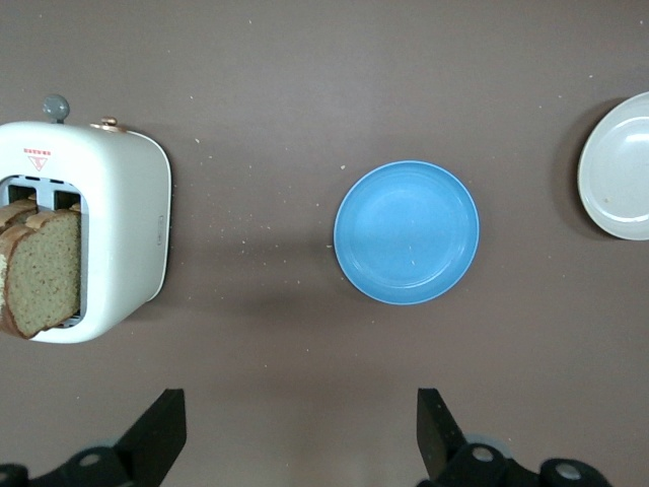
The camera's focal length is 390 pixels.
From where the picture was taken, the blue plate @ 406,231 is about 55.0 centimetres away.
The white toaster @ 123,233 is at a depth of 40.4 centimetres.
Comparing the spot at pixel 248,234 with the spot at pixel 451,421, the nearer to the camera is the spot at pixel 451,421.
The camera depth at the spot at pixel 539,62 is 51.4 centimetres.
The real-world distance between the white toaster @ 123,233 and the blue plate @ 406,231 is approximately 35.2 centimetres.
The distance between the camera and the spot at pixel 128,410 comes out to 60.1 centimetres.
